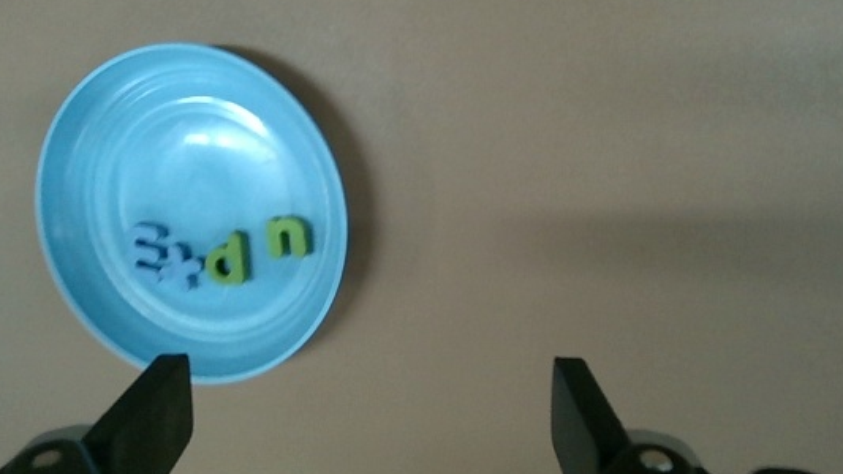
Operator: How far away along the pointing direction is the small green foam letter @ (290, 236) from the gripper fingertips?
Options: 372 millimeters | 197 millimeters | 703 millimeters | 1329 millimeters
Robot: 197 millimeters
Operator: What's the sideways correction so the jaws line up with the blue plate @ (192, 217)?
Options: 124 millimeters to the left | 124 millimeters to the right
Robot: 124 millimeters to the left
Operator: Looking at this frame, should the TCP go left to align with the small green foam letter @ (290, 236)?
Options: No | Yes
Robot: Yes
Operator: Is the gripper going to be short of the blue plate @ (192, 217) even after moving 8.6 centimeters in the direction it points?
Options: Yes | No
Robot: Yes
